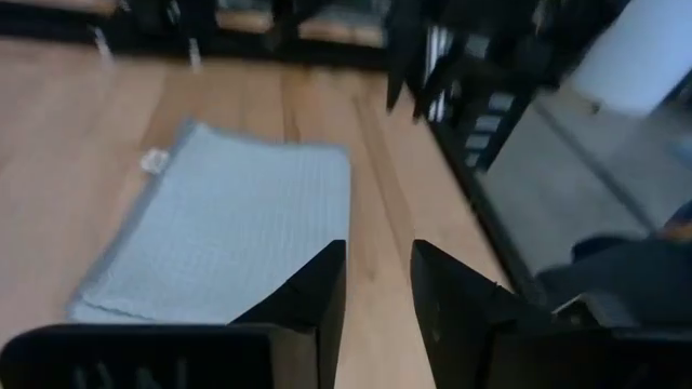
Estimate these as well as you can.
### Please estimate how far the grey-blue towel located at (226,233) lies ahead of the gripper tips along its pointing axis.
Approximately 16.3 centimeters.

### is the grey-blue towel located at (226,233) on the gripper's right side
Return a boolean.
False

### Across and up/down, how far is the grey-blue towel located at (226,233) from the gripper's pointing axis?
Left 11.2 centimeters, down 7.1 centimeters.

